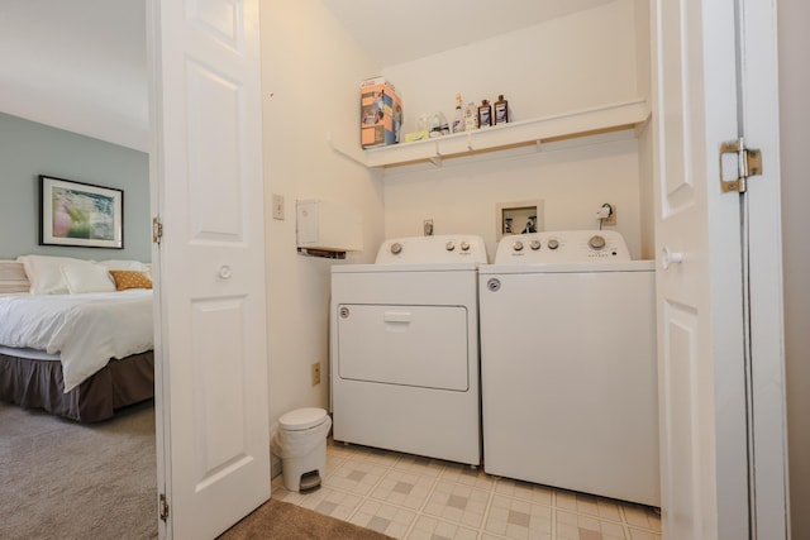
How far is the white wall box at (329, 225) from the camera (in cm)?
163.8
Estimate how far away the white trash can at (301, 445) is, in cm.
139.4
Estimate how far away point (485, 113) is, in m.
2.018
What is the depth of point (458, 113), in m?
2.115
